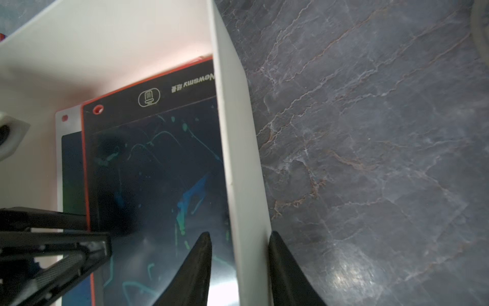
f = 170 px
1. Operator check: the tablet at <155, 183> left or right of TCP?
left
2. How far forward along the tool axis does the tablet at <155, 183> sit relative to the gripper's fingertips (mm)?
approx. 53 millimeters
